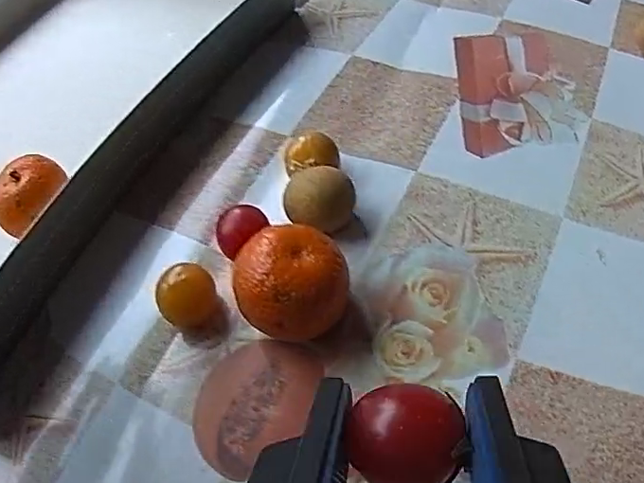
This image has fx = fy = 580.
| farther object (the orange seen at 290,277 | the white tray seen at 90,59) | white tray |
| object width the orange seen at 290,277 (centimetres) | 3.7 |
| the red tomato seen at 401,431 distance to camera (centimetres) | 10.3 |
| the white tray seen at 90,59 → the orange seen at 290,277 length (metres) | 0.229 |
